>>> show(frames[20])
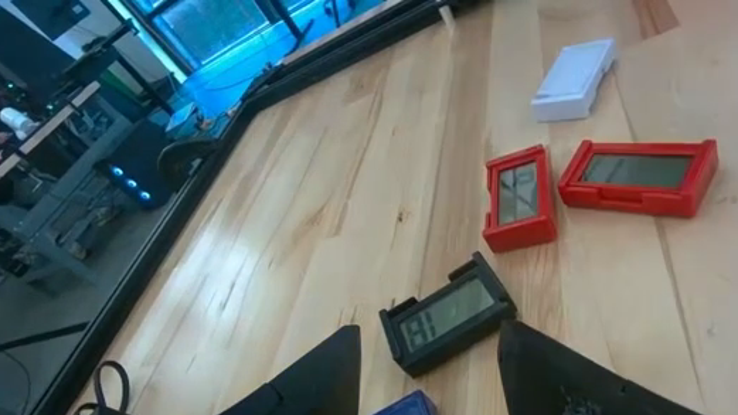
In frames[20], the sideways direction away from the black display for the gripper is left.
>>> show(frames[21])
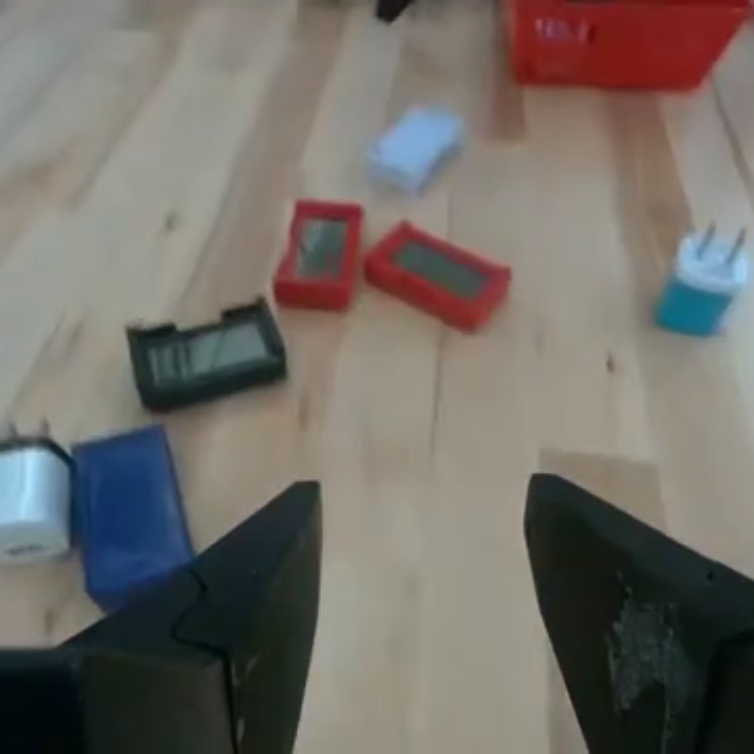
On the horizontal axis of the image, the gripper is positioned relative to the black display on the right.
